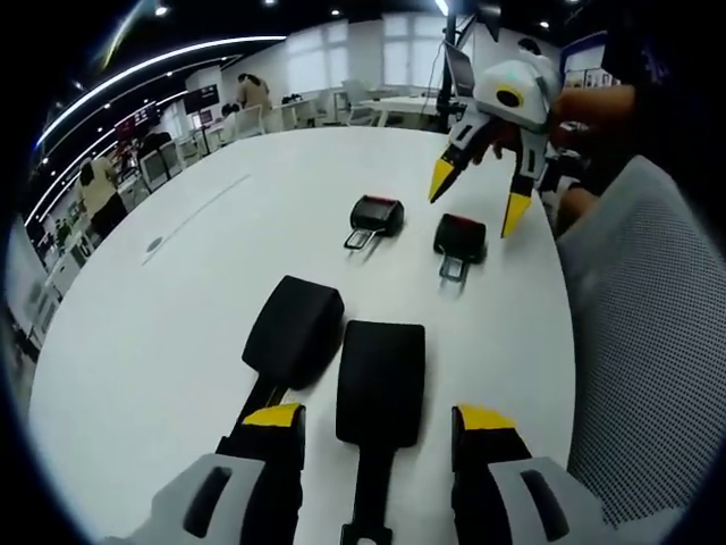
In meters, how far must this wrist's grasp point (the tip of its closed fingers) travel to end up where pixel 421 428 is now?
0.044

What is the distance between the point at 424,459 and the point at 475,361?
7.9 cm

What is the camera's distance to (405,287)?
207 millimetres

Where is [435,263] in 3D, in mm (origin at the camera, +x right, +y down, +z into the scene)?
(59, -25, 225)

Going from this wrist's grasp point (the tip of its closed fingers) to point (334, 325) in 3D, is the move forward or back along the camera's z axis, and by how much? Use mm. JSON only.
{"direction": "forward", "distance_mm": 56}

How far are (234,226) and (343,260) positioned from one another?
18.5 cm

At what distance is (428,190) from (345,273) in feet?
0.639

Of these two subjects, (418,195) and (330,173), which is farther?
(330,173)

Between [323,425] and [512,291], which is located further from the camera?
[512,291]

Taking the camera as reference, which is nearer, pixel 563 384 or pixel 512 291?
pixel 563 384

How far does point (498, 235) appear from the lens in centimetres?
25.4

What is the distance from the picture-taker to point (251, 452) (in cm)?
6.1

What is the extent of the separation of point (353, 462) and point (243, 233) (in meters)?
0.285

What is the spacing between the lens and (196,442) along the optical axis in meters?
0.118

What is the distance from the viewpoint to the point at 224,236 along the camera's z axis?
274 mm

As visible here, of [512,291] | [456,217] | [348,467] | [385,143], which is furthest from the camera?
[385,143]

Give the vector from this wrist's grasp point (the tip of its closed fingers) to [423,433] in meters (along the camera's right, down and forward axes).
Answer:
(0.028, 0.032, 0.016)

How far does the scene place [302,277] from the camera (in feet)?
0.718

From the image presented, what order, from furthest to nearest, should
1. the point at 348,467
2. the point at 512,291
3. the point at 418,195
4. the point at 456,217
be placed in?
the point at 418,195 → the point at 456,217 → the point at 512,291 → the point at 348,467

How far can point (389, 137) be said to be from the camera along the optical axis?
52.3 centimetres

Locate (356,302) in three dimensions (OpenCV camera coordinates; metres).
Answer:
(-0.014, 0.010, 0.198)

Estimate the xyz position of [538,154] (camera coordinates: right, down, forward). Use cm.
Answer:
(16.7, -13.7, 17.3)

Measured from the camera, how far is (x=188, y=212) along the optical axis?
0.344 m

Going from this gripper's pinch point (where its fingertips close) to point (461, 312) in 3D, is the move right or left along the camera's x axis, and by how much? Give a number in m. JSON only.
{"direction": "right", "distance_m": 0.068}

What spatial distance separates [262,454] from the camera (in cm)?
6.1

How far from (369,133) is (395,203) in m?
0.468

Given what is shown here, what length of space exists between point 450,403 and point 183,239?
412 mm
